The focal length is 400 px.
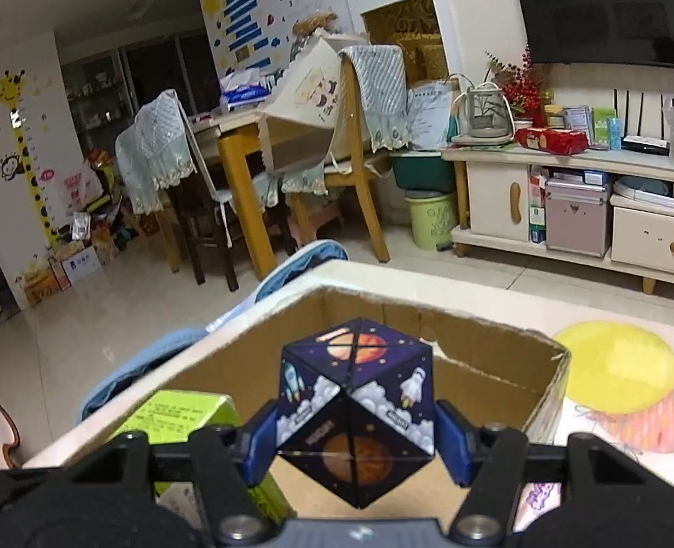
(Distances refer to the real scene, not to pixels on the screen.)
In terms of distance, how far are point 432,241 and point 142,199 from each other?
4.505ft

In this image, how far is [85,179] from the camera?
2685 mm

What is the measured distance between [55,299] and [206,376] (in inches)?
116.16

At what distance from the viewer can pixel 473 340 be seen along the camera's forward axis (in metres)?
0.24

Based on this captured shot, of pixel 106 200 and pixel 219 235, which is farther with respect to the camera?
pixel 106 200

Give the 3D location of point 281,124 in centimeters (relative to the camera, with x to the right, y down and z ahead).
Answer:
(-20.5, -54.0, 137.2)

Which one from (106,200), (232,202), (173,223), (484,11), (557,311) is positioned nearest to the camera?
(557,311)

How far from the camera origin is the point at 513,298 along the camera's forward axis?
0.41m

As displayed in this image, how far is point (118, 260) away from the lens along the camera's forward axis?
8.808 feet

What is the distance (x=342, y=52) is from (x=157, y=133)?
2.346 feet

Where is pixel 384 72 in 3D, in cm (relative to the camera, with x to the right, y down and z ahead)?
(16.5, -75.0, 135.1)

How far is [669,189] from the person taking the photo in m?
0.84

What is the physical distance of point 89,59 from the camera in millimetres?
2984

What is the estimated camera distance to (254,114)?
1396mm

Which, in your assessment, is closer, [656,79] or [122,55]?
[656,79]

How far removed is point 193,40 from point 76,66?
1.32m

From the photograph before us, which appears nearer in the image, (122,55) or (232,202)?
(232,202)

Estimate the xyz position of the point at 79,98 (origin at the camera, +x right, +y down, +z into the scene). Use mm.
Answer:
(-2475, -1741, 3003)

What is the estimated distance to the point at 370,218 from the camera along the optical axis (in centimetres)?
149.6

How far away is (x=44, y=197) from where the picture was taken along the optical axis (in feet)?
8.27

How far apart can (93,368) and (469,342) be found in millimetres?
1586

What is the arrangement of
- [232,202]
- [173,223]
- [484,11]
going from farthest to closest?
[173,223]
[232,202]
[484,11]

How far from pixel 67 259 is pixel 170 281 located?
4.527ft
